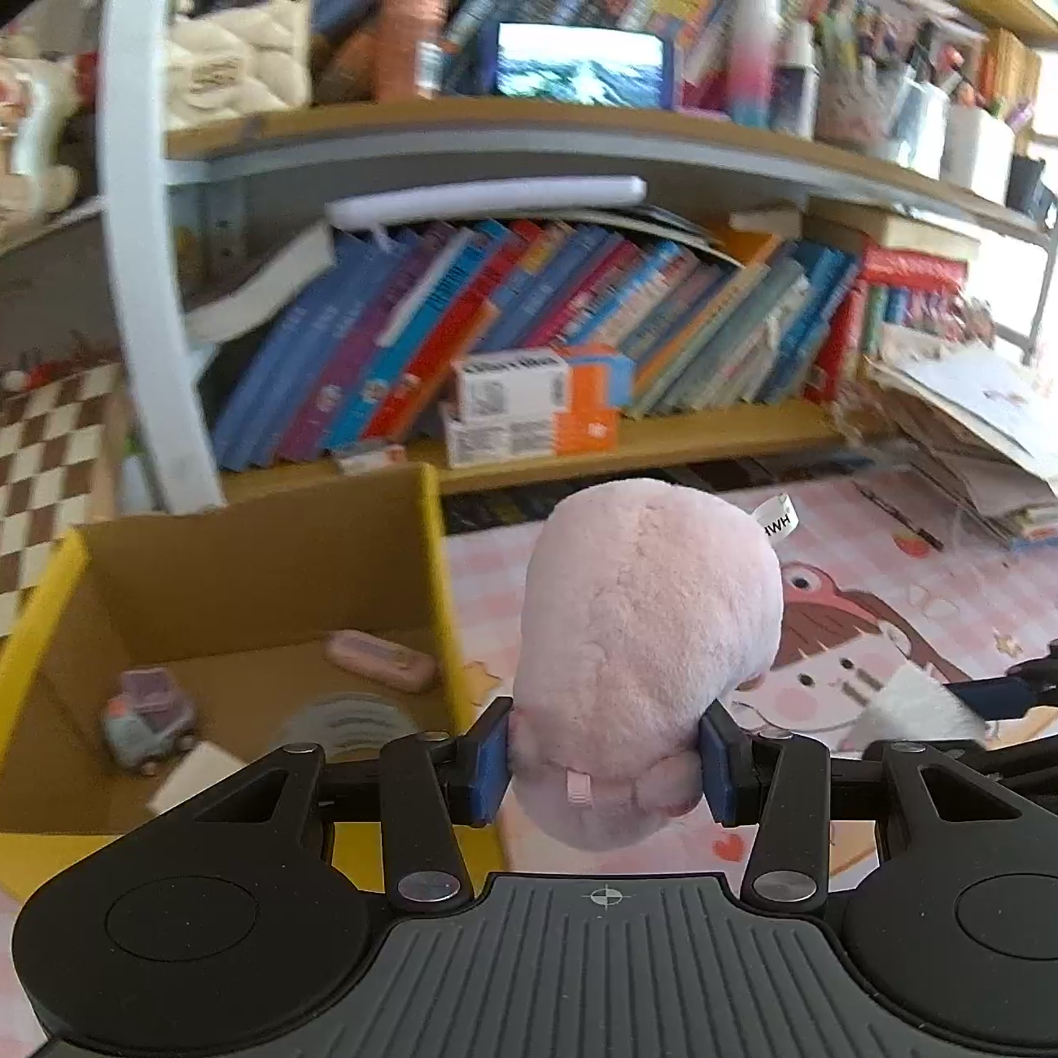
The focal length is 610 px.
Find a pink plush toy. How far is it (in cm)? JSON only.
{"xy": [648, 635], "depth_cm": 12.9}
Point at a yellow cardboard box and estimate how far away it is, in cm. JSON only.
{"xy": [435, 570], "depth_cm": 25.3}
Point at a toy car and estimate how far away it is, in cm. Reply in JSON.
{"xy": [147, 719], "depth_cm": 25.8}
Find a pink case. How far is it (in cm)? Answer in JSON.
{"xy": [379, 661], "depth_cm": 34.1}
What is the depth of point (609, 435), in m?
0.513
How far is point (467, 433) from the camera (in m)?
0.461
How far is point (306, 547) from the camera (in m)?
0.323
